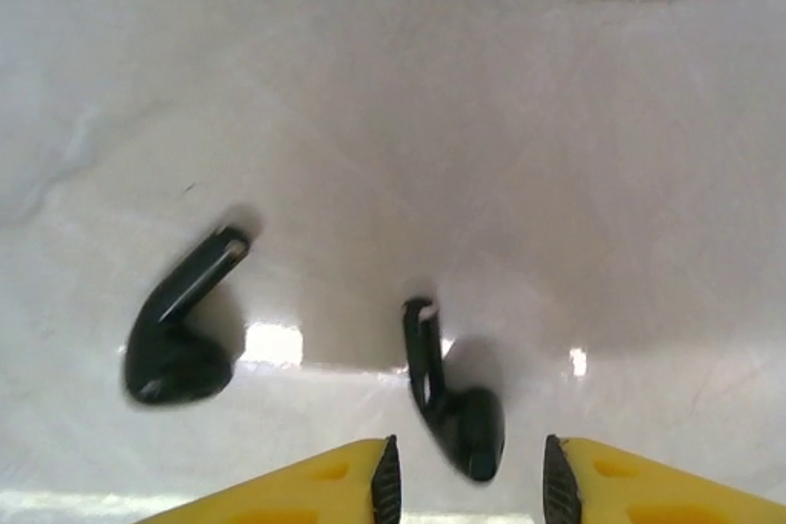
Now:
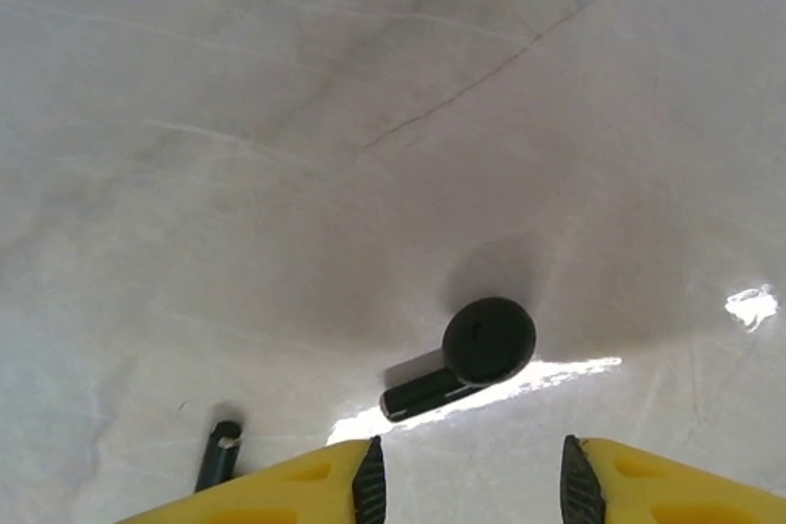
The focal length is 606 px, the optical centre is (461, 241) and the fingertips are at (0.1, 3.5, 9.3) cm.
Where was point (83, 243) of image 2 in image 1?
out of view
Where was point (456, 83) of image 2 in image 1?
out of view
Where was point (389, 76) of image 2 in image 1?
out of view
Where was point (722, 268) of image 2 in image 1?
out of view
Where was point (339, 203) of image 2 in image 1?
[504, 46]
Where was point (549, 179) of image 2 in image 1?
[709, 125]
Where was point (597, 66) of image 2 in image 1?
out of view
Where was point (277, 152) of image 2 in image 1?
out of view
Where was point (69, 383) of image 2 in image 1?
[61, 98]
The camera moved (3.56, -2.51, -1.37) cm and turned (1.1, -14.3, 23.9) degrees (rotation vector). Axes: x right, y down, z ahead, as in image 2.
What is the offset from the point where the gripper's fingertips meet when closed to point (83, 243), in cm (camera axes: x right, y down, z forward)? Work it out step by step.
Same point in image 1: out of view, so can't triangulate
Depth ~ 10.3 cm
Right of the camera = (x - centre x) * depth / focal length = (83 - 461) * 10.3 / 606 = -6.4 cm
Down from the camera = (y - centre y) * depth / focal length = (243 - 241) * 10.3 / 606 = 0.0 cm
From the fingertips = (right, down, depth) - fingertips = (-6.4, 0.0, 10.3) - (0.1, 3.5, 9.3) = (-6.5, -3.5, 1.0) cm
Would the fingertips close on that exact spot? no
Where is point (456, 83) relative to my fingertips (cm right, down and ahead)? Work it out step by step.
Same point in image 1: out of view, so can't triangulate
Depth ~ 9.2 cm
Right of the camera = (x - centre x) * depth / focal length = (456 - 461) * 9.2 / 606 = -0.1 cm
Down from the camera = (y - centre y) * depth / focal length = (83 - 241) * 9.2 / 606 = -2.4 cm
From the fingertips = (right, down, depth) - fingertips = (-0.1, -2.4, 9.2) - (0.1, 3.5, 9.3) = (-0.2, -5.9, -0.1) cm
Would the fingertips close on that exact spot? no
